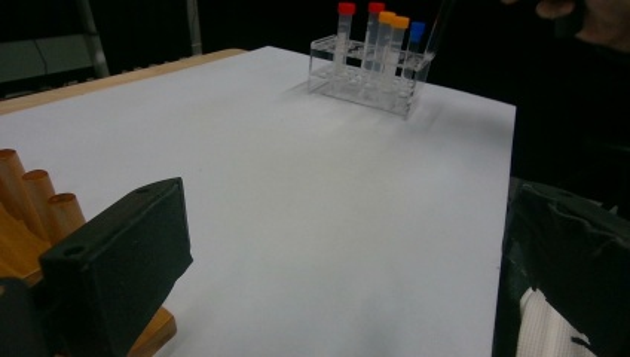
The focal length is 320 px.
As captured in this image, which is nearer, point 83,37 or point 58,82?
point 83,37

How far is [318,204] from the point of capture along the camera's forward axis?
272 mm

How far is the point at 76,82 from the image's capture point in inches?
76.82

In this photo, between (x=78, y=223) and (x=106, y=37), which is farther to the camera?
(x=106, y=37)

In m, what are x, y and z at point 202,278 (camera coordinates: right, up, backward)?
(-0.070, -0.062, -0.201)

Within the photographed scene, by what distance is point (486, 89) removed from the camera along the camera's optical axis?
0.954 metres

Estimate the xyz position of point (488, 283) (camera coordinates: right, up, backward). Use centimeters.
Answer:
(11.8, -7.1, -21.8)

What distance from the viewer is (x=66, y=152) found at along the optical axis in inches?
11.95

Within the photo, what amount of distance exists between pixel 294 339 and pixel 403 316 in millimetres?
66

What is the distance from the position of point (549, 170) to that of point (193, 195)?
117.2 cm

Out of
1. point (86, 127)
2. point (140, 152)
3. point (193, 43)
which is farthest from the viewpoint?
point (193, 43)

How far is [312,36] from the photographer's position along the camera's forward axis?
47.94 inches

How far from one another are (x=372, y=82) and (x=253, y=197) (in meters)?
0.269

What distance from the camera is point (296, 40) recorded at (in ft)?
4.169

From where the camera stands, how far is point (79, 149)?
0.309 meters

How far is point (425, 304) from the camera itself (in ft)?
0.658

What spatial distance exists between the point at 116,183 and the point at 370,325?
23.2 cm

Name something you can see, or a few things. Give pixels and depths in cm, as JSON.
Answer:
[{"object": "rack", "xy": [364, 79], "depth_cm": 45.6}]
